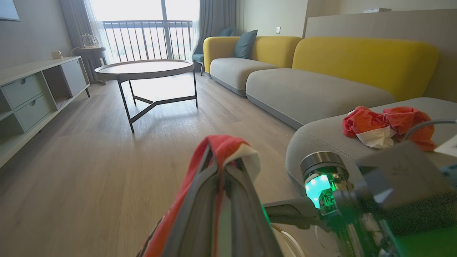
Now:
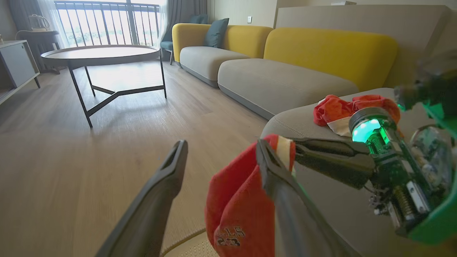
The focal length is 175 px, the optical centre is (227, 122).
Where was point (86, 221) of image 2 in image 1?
[130, 214]
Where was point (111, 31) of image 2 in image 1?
[149, 47]
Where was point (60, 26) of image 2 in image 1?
[107, 43]
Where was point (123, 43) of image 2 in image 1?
[160, 56]
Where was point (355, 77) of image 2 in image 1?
[391, 86]
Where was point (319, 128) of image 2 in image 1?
[348, 139]
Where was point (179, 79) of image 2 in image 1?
[209, 89]
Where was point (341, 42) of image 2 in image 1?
[375, 50]
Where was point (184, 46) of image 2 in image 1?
[214, 58]
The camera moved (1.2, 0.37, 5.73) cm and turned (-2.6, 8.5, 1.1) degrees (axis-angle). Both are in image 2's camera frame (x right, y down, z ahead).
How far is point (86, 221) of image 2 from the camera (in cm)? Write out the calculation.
Match in image 1: (130, 214)
Lens distortion: too large to triangulate
Depth by eye ≈ 64.5 cm
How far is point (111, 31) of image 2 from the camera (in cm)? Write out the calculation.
Match in image 1: (149, 47)
Lens distortion: small
Without the rotation = (149, 47) rotated by (2.6, -8.5, -1.1) degrees = (111, 32)
Shift in y = 32 - 31 = 1 px, too small to triangulate
Depth by eye ≈ 308.2 cm
